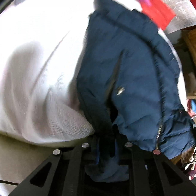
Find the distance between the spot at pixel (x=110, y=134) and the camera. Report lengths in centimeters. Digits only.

9.7

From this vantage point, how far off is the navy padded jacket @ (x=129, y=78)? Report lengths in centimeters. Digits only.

16.4

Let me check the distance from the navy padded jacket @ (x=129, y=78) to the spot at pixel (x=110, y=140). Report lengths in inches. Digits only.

4.7

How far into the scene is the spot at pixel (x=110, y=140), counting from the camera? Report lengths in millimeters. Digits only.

95

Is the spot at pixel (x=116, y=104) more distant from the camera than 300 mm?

Nope

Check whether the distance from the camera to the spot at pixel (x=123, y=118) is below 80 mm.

Nope

